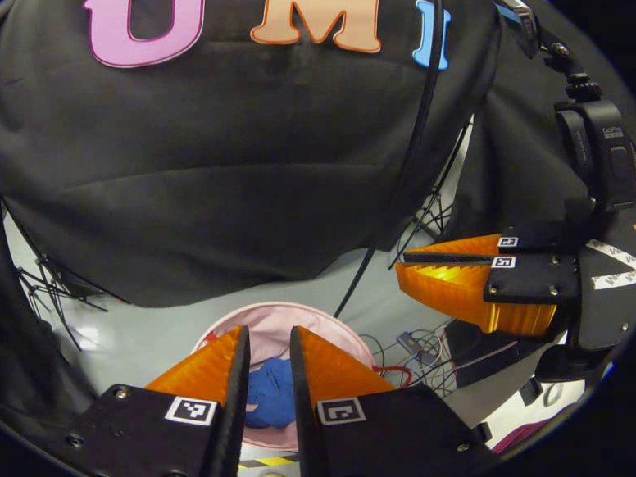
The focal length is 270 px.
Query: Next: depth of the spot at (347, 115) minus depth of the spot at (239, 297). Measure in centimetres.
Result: Roughly -47.8 cm.
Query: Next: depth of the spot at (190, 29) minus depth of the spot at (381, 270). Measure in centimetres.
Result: Roughly -94.9 cm.
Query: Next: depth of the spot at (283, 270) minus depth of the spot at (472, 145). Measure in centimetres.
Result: Roughly 31.2 cm.
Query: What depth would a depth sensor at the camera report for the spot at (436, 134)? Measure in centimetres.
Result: About 65.5 cm from the camera.
